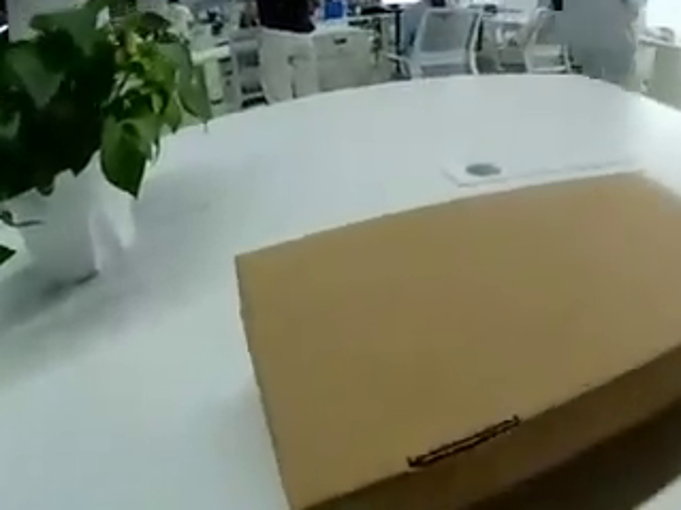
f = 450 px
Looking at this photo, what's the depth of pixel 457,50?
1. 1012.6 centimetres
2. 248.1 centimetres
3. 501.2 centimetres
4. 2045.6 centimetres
2

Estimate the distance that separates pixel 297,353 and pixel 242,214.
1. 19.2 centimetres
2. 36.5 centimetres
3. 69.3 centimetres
2

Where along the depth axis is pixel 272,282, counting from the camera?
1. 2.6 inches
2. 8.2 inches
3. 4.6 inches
2

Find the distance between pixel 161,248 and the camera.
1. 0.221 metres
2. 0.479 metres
2

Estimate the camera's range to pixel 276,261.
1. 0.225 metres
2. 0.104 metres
1

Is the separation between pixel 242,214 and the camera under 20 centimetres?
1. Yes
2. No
2

